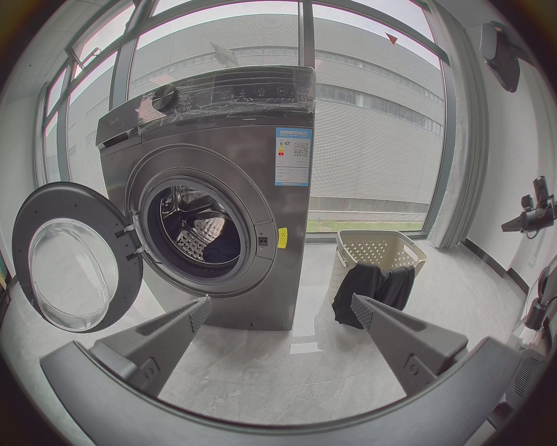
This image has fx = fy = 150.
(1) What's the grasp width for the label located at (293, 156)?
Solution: Around 6.6 centimetres
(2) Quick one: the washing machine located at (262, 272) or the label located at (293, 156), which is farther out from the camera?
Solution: The washing machine
